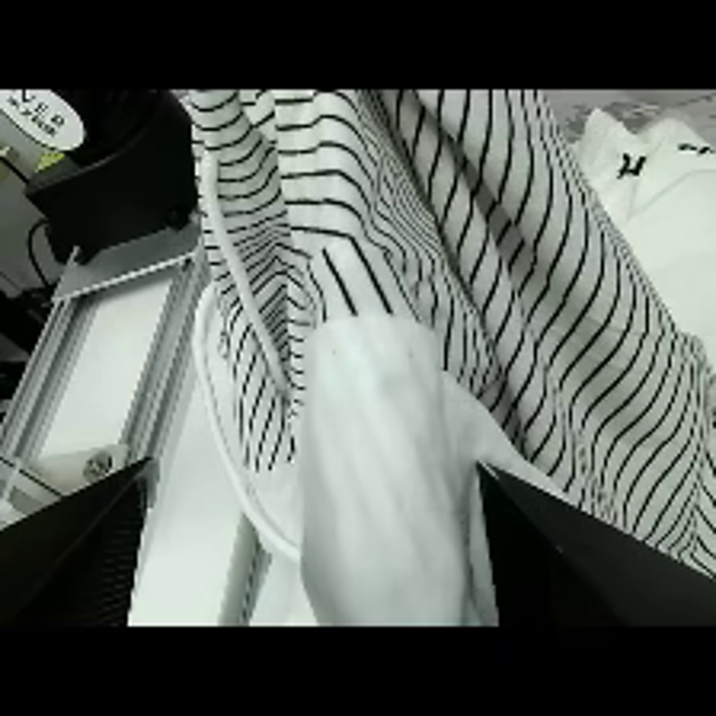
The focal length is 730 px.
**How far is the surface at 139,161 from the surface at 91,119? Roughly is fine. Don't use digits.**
Four centimetres

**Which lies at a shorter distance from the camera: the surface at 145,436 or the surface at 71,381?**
The surface at 145,436

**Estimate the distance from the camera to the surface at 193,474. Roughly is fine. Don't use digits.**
Forty-five centimetres

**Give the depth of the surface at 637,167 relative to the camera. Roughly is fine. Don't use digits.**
Thirty-eight centimetres

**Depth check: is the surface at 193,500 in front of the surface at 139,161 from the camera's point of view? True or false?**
True

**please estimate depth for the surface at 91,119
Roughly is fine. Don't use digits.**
Fifty-four centimetres

